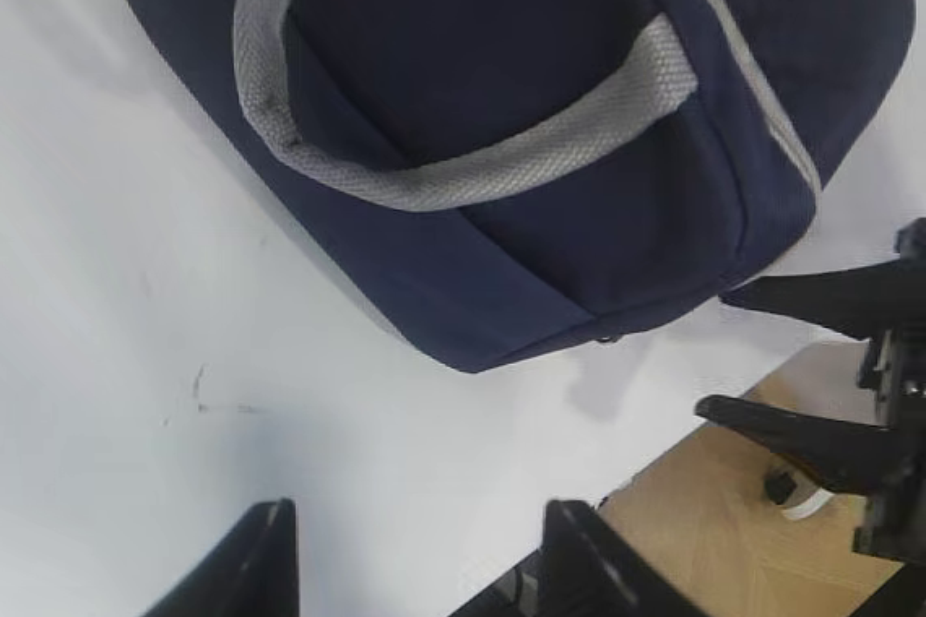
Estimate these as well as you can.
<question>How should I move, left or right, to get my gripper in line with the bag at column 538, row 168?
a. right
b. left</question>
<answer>a. right</answer>
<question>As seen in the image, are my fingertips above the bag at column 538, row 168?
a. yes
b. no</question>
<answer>b. no</answer>
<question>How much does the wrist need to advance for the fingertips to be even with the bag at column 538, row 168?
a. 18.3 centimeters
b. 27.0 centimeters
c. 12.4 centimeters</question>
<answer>c. 12.4 centimeters</answer>
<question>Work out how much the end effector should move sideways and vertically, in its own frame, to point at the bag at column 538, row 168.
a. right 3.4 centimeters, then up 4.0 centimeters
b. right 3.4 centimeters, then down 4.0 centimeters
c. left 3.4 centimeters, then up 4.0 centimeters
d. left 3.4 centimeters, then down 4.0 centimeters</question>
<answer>a. right 3.4 centimeters, then up 4.0 centimeters</answer>
